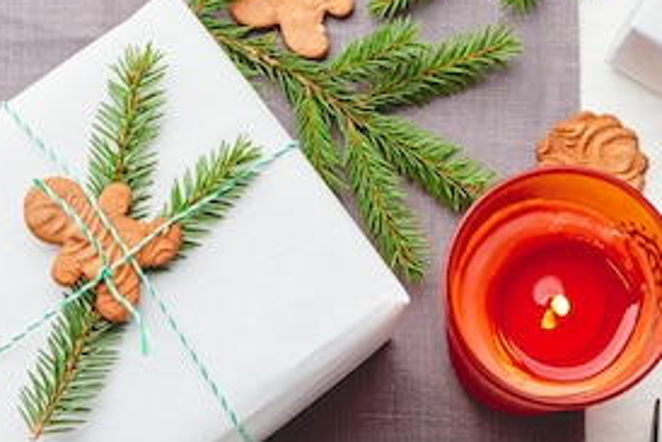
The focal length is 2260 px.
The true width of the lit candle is 86 millimetres.
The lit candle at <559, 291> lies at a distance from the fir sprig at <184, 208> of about 141 millimetres.
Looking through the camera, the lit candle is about 819 millimetres away.
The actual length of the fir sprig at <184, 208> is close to 135 millimetres.
